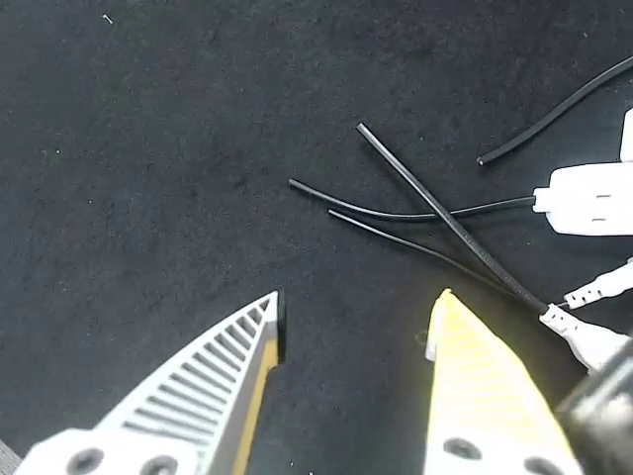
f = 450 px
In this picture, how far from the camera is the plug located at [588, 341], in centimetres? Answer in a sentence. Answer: Judging by eye, the plug located at [588, 341] is 20.3 centimeters from the camera.
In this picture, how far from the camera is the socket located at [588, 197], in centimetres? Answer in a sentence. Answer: Judging by eye, the socket located at [588, 197] is 20.3 centimeters from the camera.
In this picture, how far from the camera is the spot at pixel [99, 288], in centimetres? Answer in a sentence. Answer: Judging by eye, the spot at pixel [99, 288] is 26.2 centimeters from the camera.
